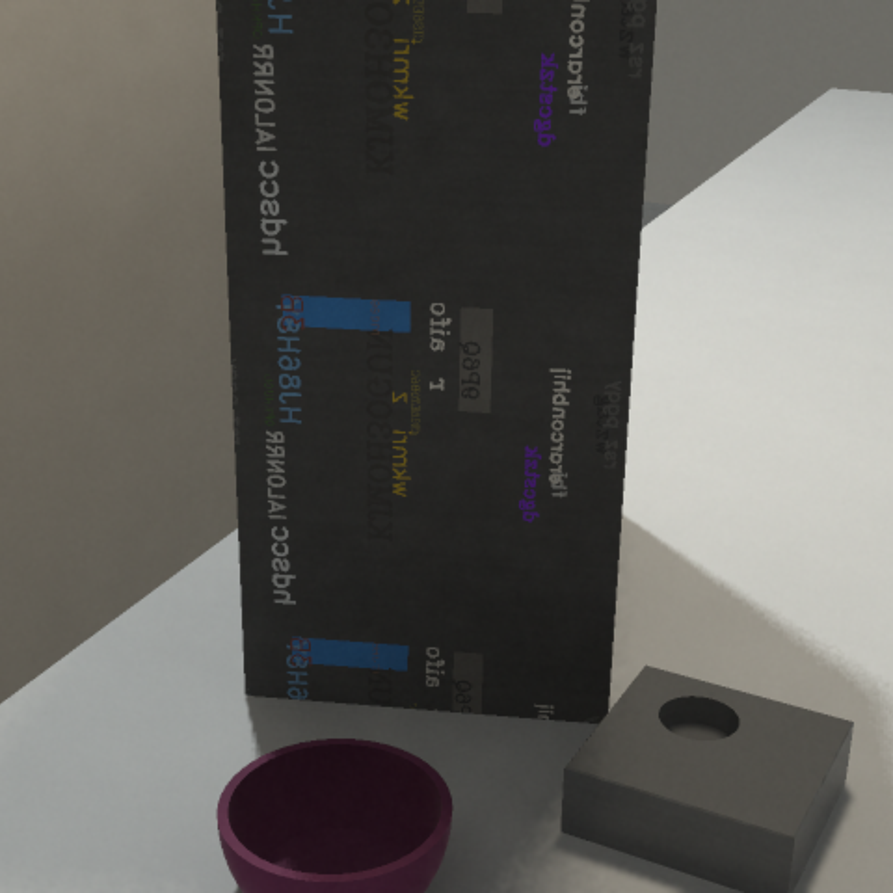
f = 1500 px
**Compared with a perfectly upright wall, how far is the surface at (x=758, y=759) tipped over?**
90°.

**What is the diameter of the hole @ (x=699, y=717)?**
0.9 in.

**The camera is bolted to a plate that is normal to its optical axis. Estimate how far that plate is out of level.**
67°.

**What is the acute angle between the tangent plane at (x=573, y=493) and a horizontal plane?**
90°.

